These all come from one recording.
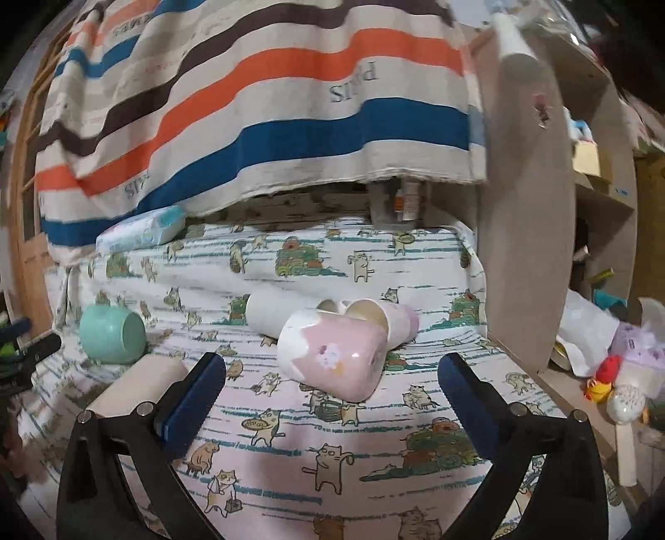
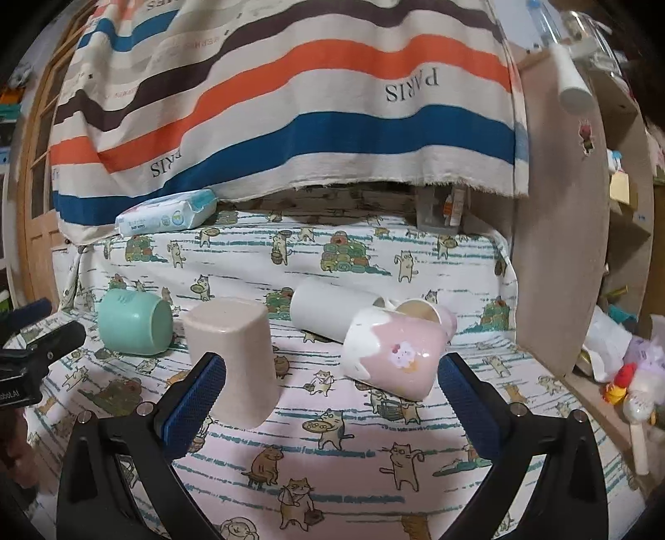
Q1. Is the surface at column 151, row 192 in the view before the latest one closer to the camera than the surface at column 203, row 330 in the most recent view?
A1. no

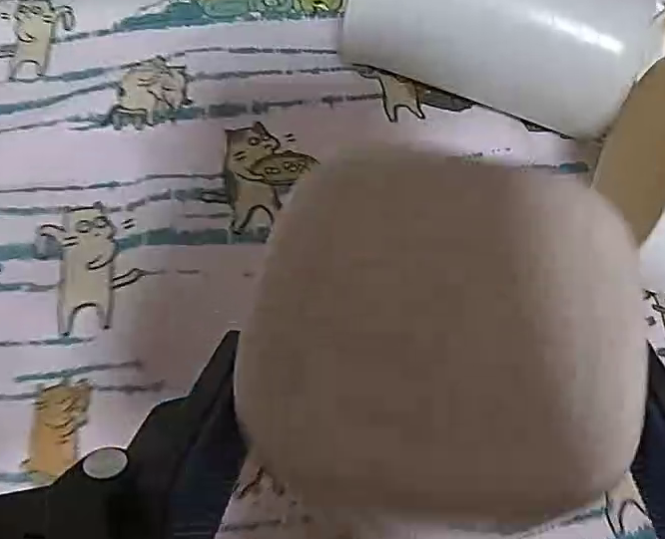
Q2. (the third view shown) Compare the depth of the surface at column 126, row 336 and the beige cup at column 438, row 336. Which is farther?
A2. the surface at column 126, row 336

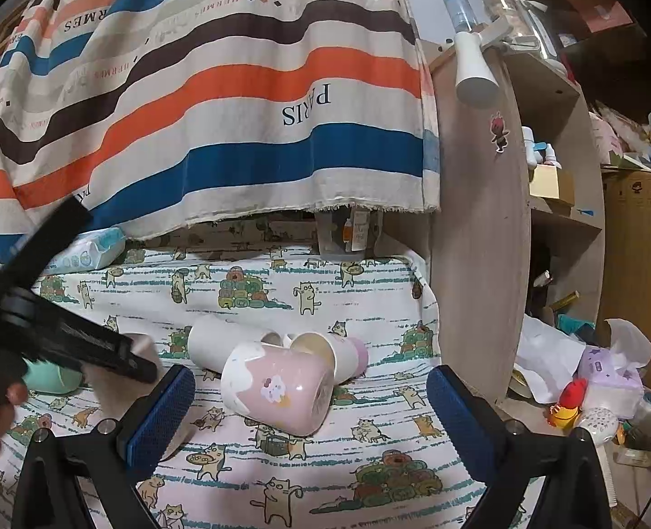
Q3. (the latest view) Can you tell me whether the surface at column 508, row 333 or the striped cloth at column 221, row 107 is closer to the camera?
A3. the surface at column 508, row 333

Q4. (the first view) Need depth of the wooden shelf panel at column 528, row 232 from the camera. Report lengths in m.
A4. 0.257 metres

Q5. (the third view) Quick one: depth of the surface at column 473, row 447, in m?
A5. 0.088 metres

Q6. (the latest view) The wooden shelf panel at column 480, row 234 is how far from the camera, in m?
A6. 0.322 metres

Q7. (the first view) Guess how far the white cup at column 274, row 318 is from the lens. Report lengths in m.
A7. 0.337 metres

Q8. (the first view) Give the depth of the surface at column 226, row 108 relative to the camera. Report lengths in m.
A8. 0.341 metres

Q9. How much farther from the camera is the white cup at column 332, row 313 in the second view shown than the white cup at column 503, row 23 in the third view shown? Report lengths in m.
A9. 0.124 metres

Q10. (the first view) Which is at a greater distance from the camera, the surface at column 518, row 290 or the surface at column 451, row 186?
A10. the surface at column 451, row 186

